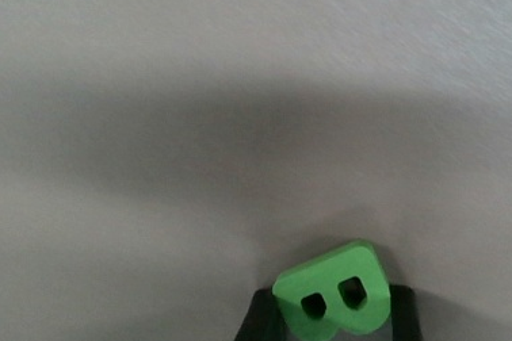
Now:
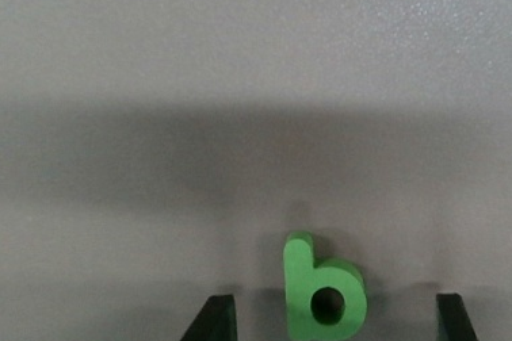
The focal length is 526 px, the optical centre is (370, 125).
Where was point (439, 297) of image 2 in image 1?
on the gripper
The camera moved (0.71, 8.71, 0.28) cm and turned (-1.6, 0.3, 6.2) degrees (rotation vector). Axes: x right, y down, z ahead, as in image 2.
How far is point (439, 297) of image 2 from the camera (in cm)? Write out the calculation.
Same point in image 1: it moves with the camera, so can't triangulate
Depth by eye ≈ 15.1 cm
